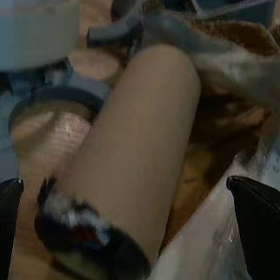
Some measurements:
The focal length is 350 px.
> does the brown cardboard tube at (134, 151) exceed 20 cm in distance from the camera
no
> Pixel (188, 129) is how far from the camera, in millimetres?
That's 149 mm.
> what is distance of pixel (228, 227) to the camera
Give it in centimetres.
About 13.1 cm.
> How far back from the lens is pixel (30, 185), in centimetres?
14.3 cm from the camera.
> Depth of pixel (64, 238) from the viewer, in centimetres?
11.6 cm.
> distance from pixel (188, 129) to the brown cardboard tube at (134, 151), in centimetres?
Around 3.7 cm.
